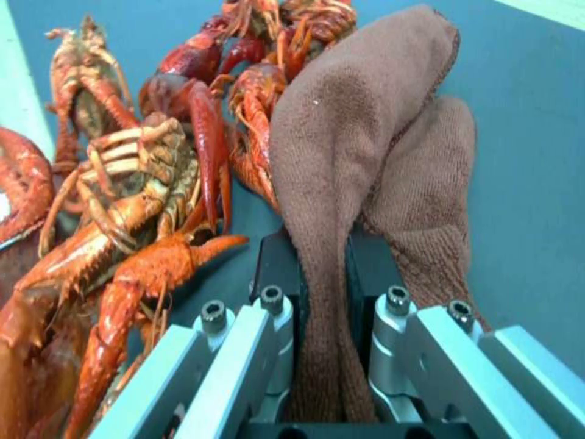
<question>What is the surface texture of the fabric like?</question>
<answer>Soft, finely ribbed</answer>
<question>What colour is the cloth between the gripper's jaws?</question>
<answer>The cloth is brown.</answer>
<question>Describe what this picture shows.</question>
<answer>A robot gripper is at a piece of fabric on a flat surface, next to a pile of cooked crayfish or similar shellfish.</answer>
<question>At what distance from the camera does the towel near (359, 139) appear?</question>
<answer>roughly 12.5 cm</answer>
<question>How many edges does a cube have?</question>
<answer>A cube has twelve edges.</answer>
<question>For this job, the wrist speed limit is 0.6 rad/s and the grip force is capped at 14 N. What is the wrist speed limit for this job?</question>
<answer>The wrist speed limit is 0.6 rad/s.</answer>
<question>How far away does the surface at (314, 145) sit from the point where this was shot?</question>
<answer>roughly 11.8 cm</answer>
